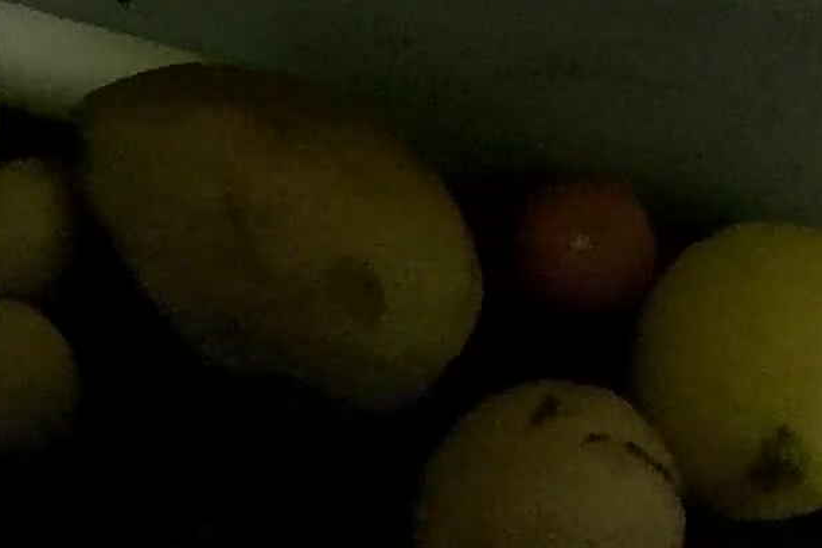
Please work out how wide the yellow-brown speckled fruit at (288,233) is. Reply in plain English. The true width of the yellow-brown speckled fruit at (288,233) is 4.7 cm.
Guess how far the yellow-brown speckled fruit at (288,233) is from the lens. Reply in plain English. In camera coordinates, the yellow-brown speckled fruit at (288,233) has a depth of 15.3 cm.
